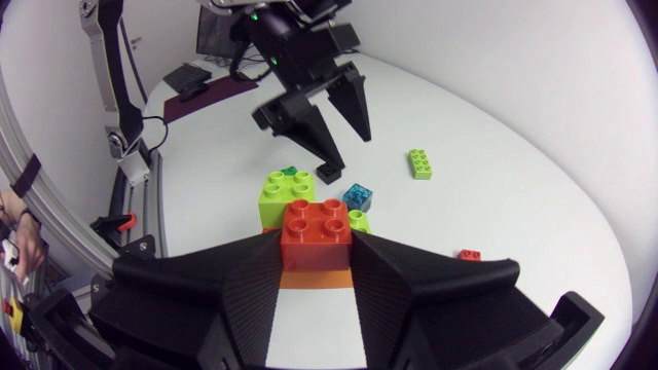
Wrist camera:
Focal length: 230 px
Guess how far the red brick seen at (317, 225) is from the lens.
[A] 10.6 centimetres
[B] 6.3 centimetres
A

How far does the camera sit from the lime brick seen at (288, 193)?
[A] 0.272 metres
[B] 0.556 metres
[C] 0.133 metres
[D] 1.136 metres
C

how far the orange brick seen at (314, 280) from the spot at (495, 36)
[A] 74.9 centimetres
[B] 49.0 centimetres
A

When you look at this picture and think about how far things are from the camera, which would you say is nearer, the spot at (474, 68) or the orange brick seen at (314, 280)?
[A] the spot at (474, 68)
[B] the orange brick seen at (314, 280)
B

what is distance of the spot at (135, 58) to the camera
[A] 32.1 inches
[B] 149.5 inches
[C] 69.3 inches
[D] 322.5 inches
C

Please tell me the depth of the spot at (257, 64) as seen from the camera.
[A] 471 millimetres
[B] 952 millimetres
B

